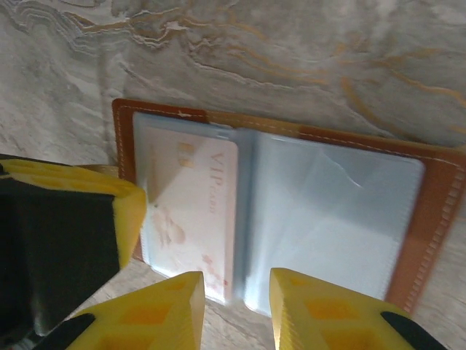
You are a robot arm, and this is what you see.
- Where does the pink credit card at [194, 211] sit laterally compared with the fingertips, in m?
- 0.021 metres left
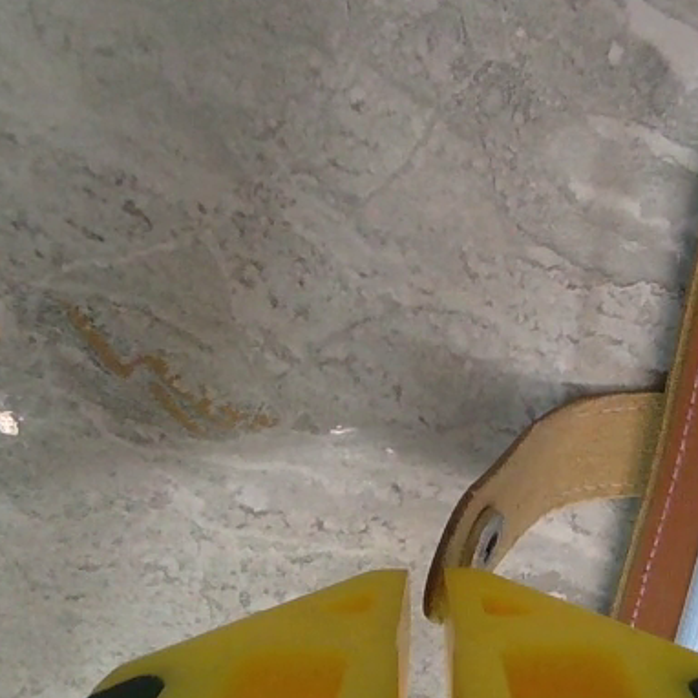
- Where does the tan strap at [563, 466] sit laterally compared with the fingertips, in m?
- 0.024 metres right
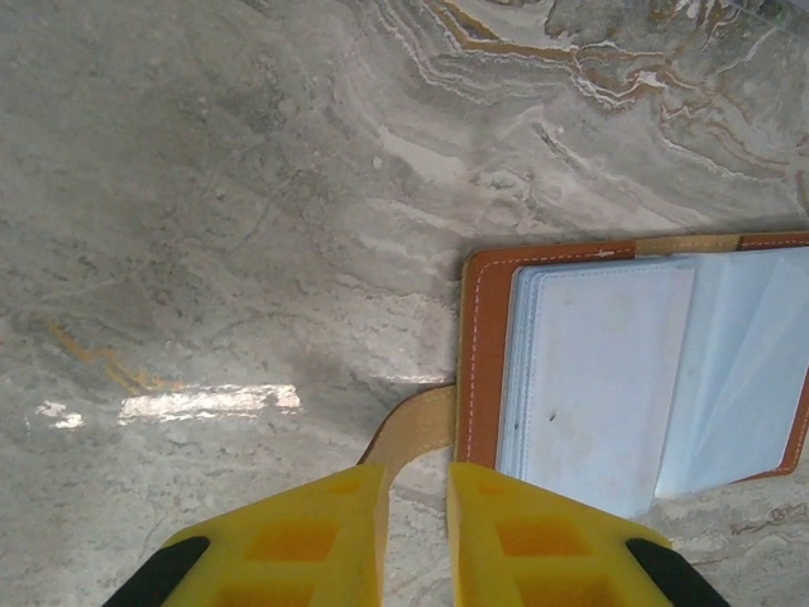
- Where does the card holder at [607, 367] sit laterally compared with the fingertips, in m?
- 0.059 metres right
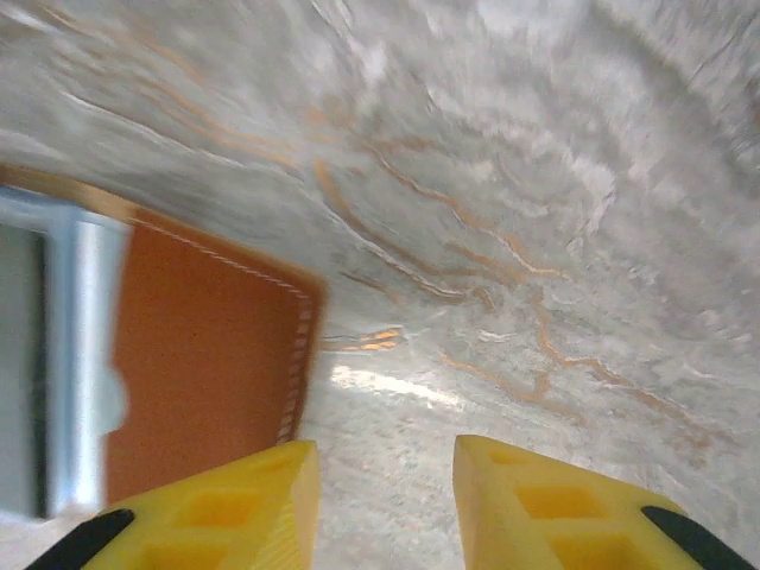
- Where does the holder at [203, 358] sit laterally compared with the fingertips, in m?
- 0.052 metres left
